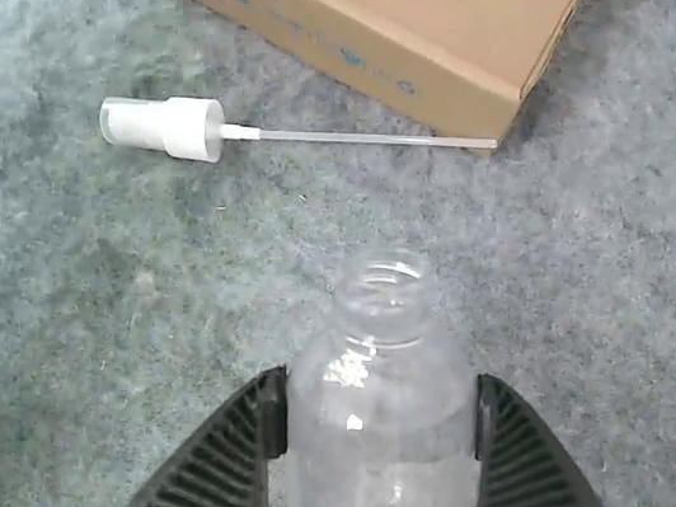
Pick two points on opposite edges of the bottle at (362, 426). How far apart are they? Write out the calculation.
True size ≈ 4.3 cm
Edge pixels: (289, 426), (473, 426)
Size in the image = 473 - 289 = 184 px
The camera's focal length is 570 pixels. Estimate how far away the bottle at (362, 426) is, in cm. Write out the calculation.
Distance = focal length · true size / size in the image = 570 · 4.3 / 184 = 13.3 cm
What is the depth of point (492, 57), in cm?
18.4
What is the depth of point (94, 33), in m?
0.241
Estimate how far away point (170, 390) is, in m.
0.224
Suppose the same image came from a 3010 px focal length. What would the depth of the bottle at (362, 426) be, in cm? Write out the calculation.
Distance = focal length · true size / size in the image = 3010 · 4.3 / 184 = 70.3 cm
